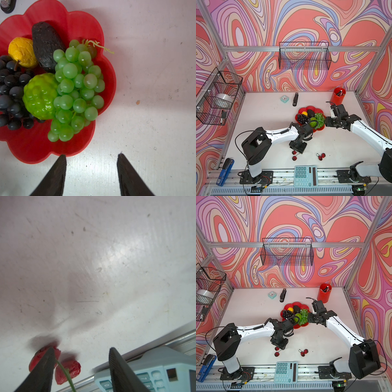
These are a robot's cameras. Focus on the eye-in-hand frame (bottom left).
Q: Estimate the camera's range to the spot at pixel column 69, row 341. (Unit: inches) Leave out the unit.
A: 4.7
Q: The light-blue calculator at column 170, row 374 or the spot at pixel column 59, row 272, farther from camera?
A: light-blue calculator at column 170, row 374
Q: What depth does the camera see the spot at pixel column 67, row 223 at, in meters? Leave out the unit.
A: 0.064
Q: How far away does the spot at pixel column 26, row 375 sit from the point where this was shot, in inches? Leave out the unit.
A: 5.4
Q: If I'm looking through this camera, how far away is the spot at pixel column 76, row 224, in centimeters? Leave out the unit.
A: 6.6
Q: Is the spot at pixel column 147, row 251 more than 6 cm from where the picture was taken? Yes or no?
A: yes
